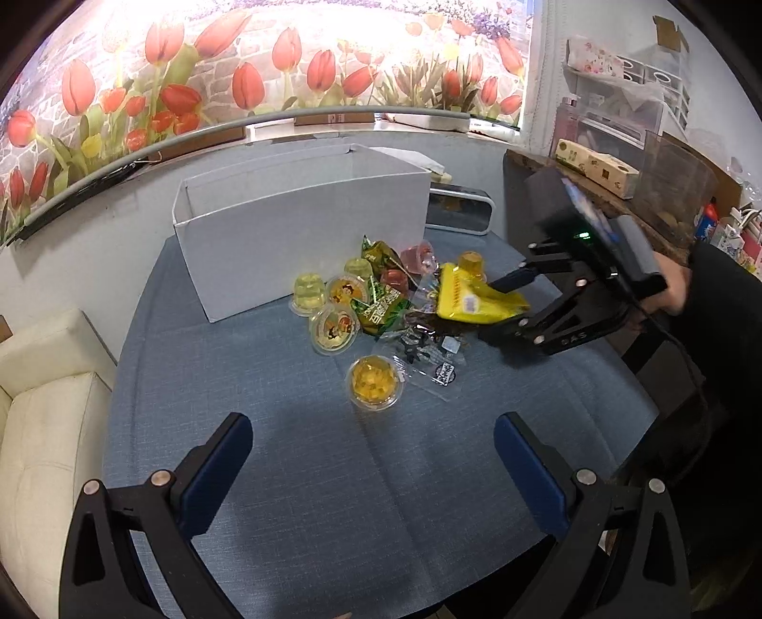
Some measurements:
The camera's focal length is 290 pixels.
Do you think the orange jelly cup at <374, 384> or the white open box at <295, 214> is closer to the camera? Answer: orange jelly cup
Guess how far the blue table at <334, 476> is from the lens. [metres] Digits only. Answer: 0.186
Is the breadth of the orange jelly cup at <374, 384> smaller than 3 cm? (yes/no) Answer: No.
